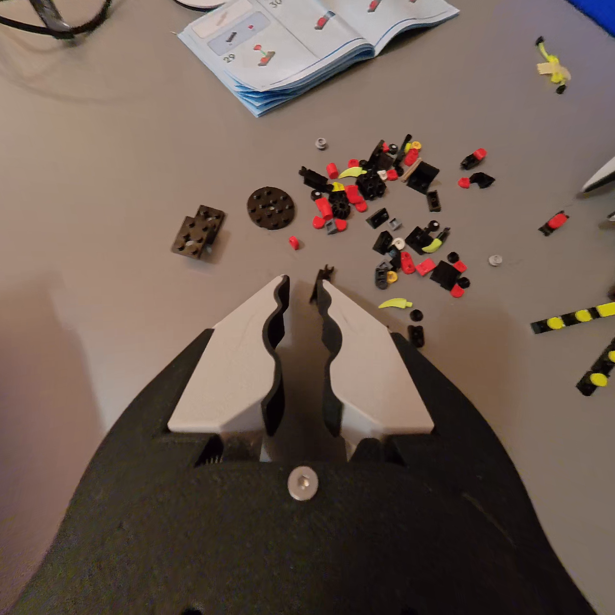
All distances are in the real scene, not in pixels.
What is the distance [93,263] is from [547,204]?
0.34 m

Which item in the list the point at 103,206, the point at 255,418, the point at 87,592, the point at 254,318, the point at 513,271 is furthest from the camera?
the point at 513,271

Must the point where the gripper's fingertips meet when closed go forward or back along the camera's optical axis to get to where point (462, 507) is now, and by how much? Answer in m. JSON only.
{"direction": "back", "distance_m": 0.106}

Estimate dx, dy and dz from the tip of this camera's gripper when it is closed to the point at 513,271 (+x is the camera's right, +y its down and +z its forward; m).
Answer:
(0.151, -0.012, 0.037)

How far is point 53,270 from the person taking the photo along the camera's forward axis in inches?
5.82

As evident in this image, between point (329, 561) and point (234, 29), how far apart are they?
1.057 feet

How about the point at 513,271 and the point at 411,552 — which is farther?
the point at 513,271

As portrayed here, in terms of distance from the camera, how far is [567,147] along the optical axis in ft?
0.77

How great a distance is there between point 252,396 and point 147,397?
0.095 ft

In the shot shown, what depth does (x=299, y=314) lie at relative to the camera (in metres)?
0.16

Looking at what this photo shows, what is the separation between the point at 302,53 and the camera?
0.679 ft

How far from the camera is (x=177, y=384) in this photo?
0.07 meters

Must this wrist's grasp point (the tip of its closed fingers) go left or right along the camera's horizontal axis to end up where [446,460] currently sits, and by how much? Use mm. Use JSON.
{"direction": "right", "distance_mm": 31}

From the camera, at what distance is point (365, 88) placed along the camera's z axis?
223 millimetres

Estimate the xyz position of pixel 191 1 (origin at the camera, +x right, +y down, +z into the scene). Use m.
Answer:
(-0.098, -0.259, 0.218)

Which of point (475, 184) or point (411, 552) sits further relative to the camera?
point (475, 184)

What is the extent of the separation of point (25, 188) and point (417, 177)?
26.4 centimetres

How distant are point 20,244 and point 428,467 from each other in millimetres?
226

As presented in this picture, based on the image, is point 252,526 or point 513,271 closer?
point 252,526

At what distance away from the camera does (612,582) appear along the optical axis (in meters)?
0.14

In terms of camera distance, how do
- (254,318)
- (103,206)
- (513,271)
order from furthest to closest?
(513,271)
(103,206)
(254,318)

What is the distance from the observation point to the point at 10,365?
132 millimetres

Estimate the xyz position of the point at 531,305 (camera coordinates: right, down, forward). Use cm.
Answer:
(15.9, -0.2, 18.3)

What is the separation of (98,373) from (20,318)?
0.171 ft

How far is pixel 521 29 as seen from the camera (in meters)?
0.28

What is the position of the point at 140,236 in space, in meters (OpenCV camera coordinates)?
(-0.104, -0.044, 0.161)

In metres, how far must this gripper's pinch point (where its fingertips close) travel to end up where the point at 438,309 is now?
0.09
